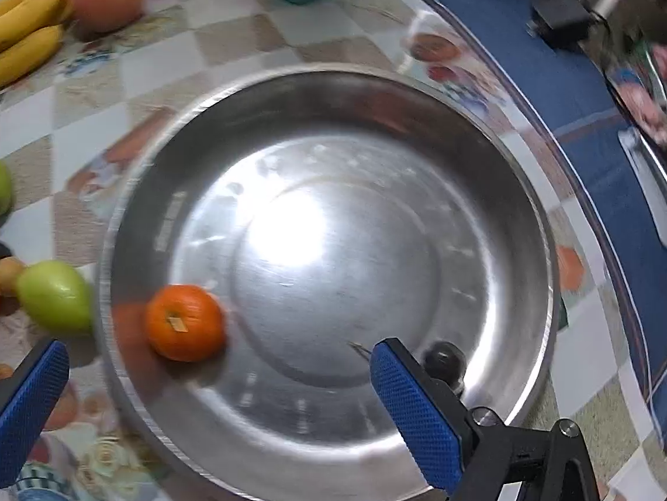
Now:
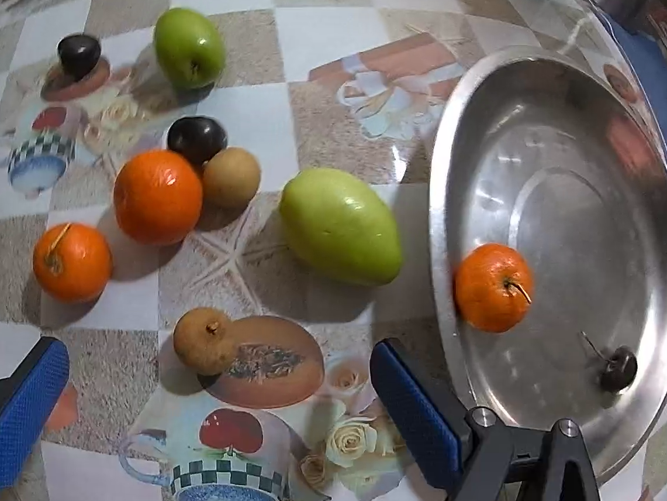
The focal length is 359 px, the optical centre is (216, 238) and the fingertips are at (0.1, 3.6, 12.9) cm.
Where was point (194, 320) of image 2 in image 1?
out of view
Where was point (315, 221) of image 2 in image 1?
[27, 299]
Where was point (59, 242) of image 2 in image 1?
out of view
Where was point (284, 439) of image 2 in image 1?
[63, 453]
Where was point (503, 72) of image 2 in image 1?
[200, 120]
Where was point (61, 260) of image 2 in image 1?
out of view
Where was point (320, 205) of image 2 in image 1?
[29, 288]
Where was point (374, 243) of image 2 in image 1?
[66, 306]
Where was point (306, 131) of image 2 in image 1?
[59, 231]
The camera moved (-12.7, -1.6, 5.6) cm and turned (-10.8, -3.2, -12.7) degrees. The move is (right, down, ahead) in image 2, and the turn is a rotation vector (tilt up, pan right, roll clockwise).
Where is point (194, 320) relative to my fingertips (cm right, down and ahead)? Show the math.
Match in image 1: out of view, so can't triangulate
Depth ≈ 13.3 cm
Right of the camera = (x - centre x) * depth / focal length = (194 - 216) * 13.3 / 359 = -0.8 cm
Down from the camera = (y - centre y) * depth / focal length = (320 - 238) * 13.3 / 359 = 3.0 cm
From the fingertips = (right, down, depth) - fingertips = (-0.8, 3.0, 13.3) - (0.1, 3.6, 12.9) = (-0.9, -0.6, 0.4) cm
Between the fingers? maybe
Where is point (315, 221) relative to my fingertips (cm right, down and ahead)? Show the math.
Match in image 1: (27, 299)
Lens distortion: too large to triangulate
Depth ≈ 12.1 cm
Right of the camera = (x - centre x) * depth / focal length = (315 - 216) * 12.1 / 359 = 3.3 cm
Down from the camera = (y - centre y) * depth / focal length = (221 - 238) * 12.1 / 359 = -0.6 cm
From the fingertips = (right, down, depth) - fingertips = (3.3, -0.6, 12.1) - (0.1, 3.6, 12.9) = (3.2, -4.2, -0.8) cm
Between the fingers? no
